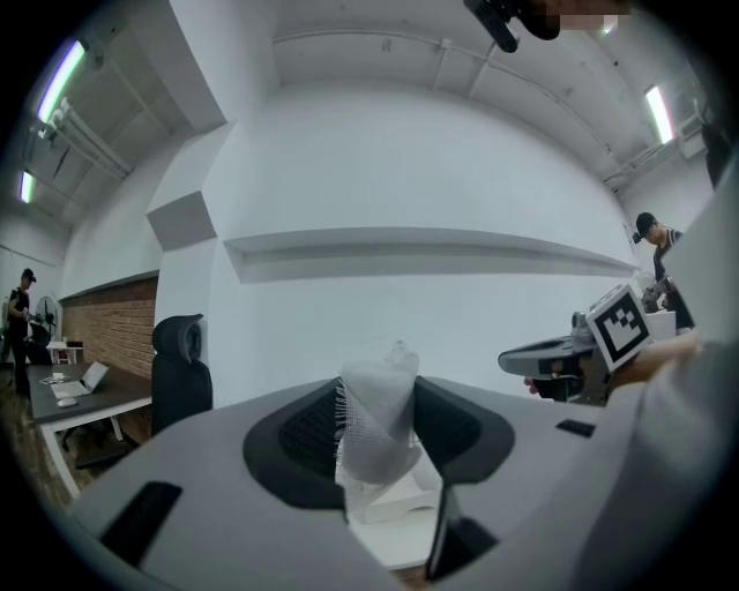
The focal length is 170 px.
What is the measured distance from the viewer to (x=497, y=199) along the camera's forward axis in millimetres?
720

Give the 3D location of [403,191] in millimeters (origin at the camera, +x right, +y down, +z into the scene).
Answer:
(135, -441, 671)

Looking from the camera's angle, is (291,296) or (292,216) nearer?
(292,216)

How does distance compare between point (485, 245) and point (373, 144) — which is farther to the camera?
point (485, 245)

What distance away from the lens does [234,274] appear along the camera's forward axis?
2.163 feet

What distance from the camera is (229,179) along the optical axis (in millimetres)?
558

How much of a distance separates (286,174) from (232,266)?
18.66 inches

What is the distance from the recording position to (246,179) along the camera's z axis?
63.3 centimetres

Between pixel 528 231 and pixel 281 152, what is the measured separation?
4.372 ft

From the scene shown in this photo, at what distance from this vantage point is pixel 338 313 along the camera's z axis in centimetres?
72.7

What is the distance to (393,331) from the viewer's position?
73.1cm

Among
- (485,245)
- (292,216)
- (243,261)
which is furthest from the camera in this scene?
(485,245)

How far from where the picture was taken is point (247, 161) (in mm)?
651

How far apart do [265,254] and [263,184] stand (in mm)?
326

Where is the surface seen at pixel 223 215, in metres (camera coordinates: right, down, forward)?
(-0.619, -0.332, 0.561)

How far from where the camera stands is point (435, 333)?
0.745 metres

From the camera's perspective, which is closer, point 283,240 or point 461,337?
point 283,240

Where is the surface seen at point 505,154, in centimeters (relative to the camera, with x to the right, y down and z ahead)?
(92.0, -97.1, 82.5)

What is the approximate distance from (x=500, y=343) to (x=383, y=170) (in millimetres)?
1017

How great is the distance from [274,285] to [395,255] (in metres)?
0.568

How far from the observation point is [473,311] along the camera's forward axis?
2.549ft

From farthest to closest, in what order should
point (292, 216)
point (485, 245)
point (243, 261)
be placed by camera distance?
point (485, 245)
point (243, 261)
point (292, 216)

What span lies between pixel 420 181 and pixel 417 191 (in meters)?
0.066
